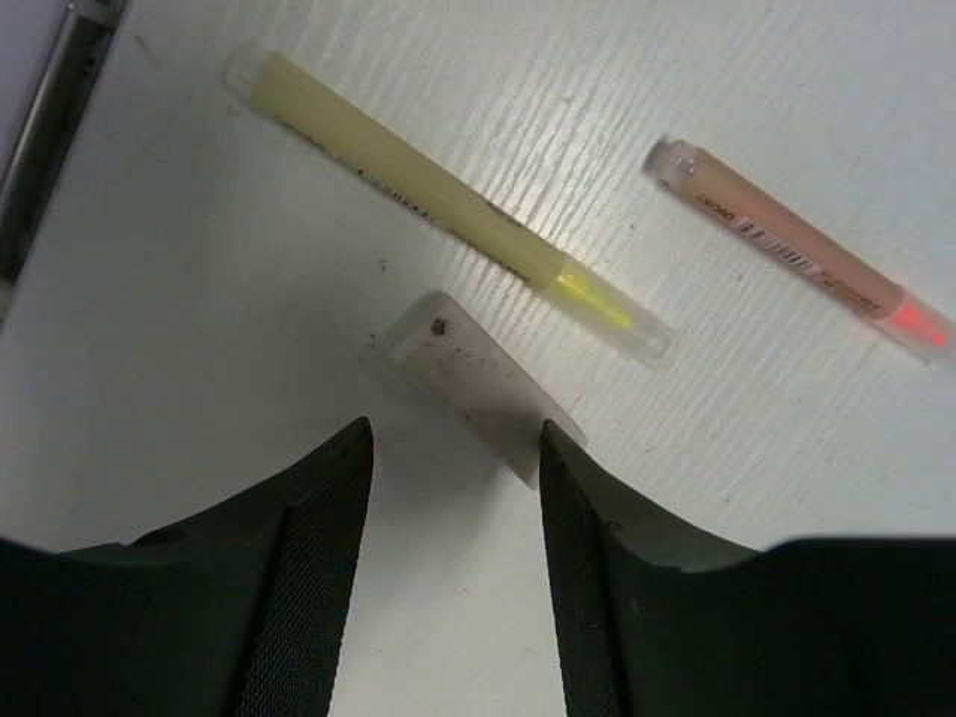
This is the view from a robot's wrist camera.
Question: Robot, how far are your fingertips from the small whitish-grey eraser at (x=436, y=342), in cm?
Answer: 2.3 cm

